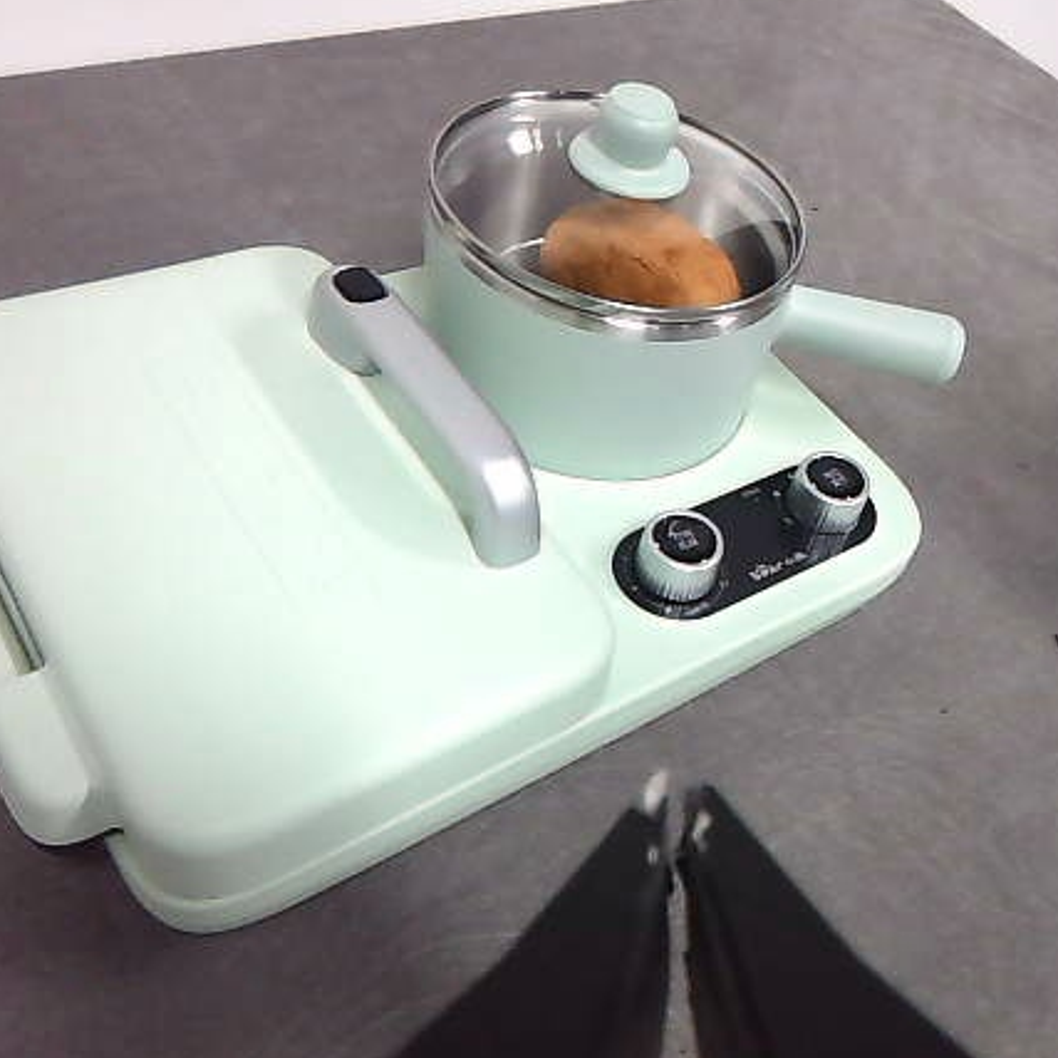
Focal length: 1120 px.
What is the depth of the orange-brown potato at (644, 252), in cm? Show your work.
Physical size ≈ 8.1 cm
Edge pixels: (547, 239), (730, 265)
Size in pixels = √((730 − 547)² + (265 − 239)²) = 185 px
Distance = focal length × physical size ÷ size in pixels = 1120 × 8.1 ÷ 185 = 49.0 cm
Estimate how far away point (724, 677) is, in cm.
46.0
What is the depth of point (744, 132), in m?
0.818
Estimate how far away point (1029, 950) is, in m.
0.446
